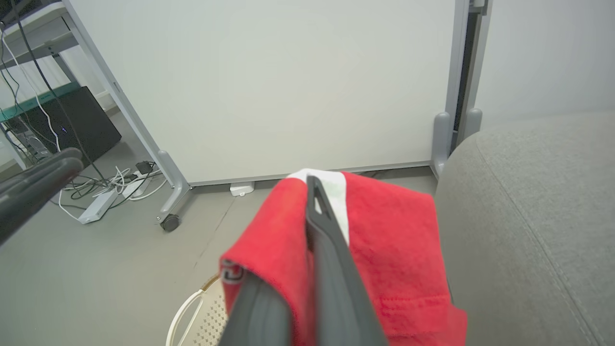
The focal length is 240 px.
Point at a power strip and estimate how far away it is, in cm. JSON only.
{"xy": [103, 202], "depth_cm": 108.7}
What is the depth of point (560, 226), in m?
0.217
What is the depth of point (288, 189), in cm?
8.3
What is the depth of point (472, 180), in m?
0.338
